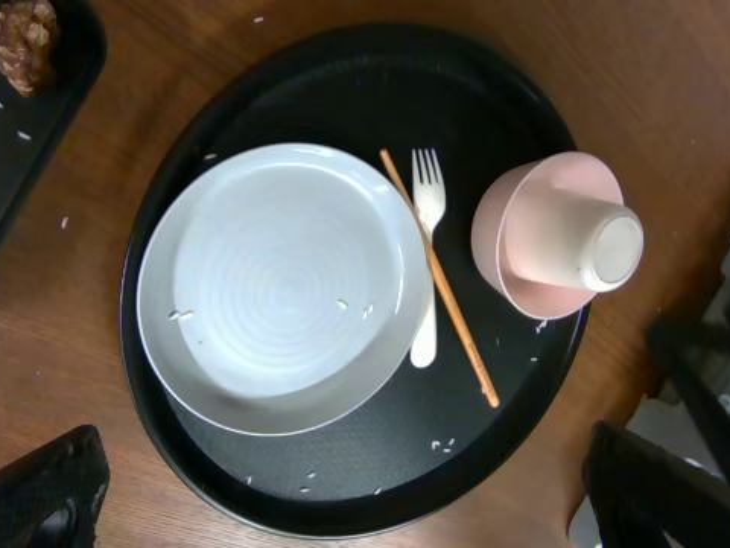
Tell me how far into the scene the plate seen at (285,282) sits, measured from the camera. In m, please. Tell me briefly. Answer: About 0.324 metres.
Planning a pinch grasp: is the plate seen at (285,282) narrower than the 0.1 metres finger gap? True or false? Answer: false
Estimate the distance between the camera and the black tray seen at (397,86). In m, please. Tell me briefly. Answer: Somewhere near 0.324 metres.
